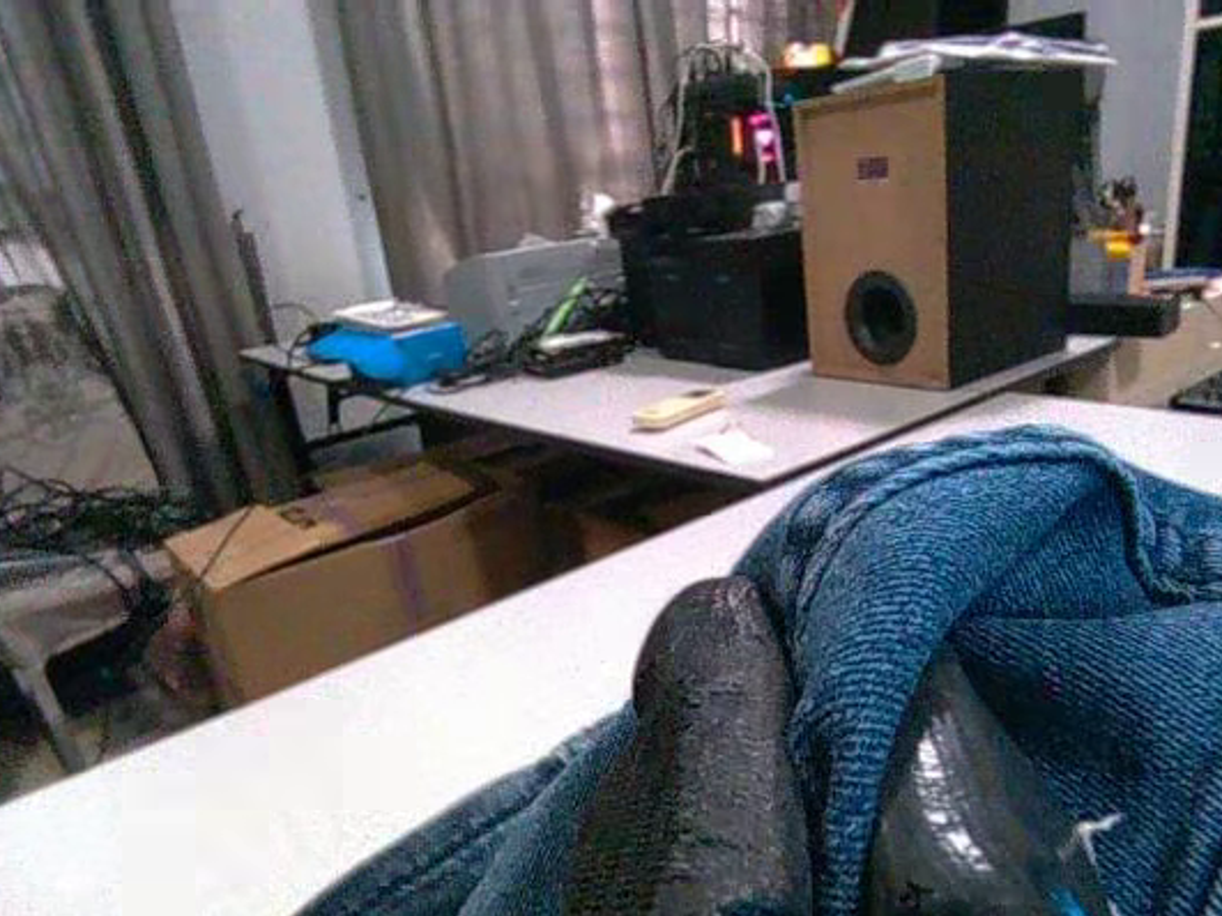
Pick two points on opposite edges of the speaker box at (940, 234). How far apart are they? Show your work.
Actual size: about 31.5 cm
Opposite edges: (940, 74), (940, 387)
Size in the image = 387 - 74 = 313 px
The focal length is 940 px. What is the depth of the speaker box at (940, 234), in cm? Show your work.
Depth = focal length * actual size / size in the image = 940 * 31.5 / 313 = 94.6 cm
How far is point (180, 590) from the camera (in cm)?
121.5
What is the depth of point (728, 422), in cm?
99.9
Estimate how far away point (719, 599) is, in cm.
8.6
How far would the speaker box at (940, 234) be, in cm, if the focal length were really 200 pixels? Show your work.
Depth = focal length * actual size / size in the image = 200 * 31.5 / 313 = 20.1 cm
